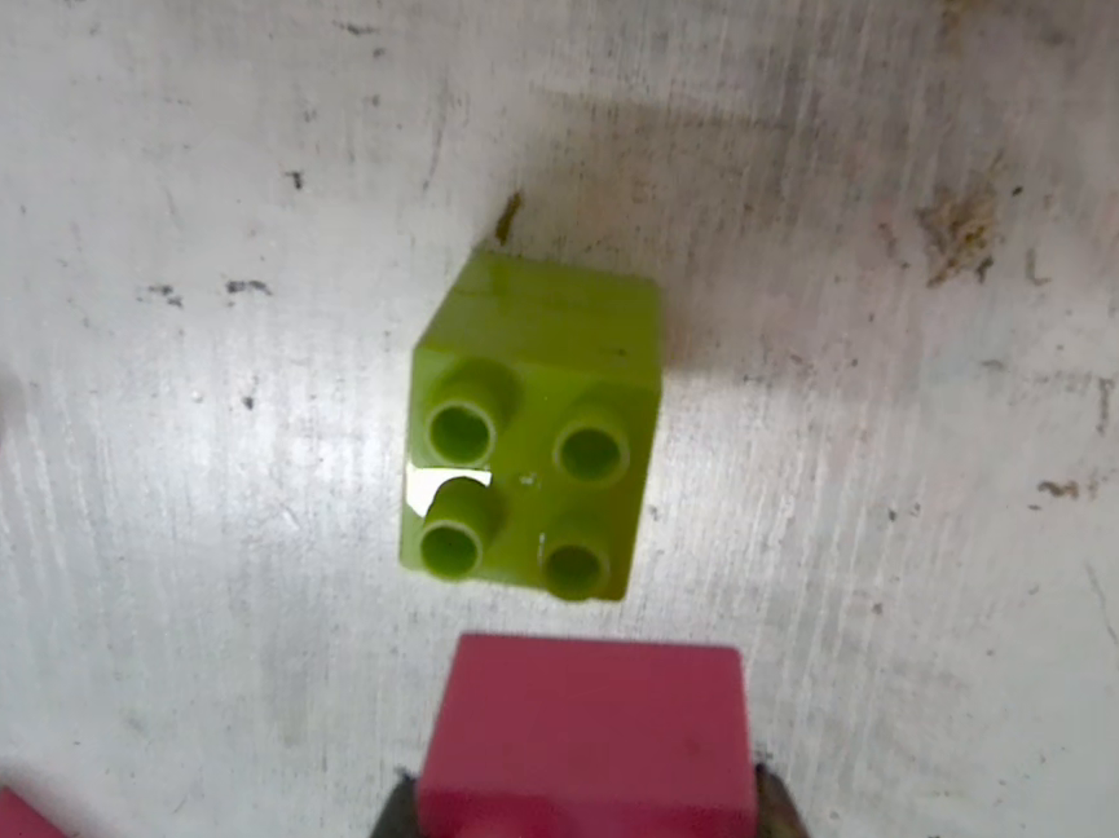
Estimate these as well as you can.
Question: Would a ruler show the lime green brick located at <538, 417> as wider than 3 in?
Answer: no

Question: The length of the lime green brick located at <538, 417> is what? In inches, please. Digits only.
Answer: 1.8

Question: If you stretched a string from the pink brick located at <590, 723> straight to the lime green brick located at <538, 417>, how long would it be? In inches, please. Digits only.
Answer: 1.4

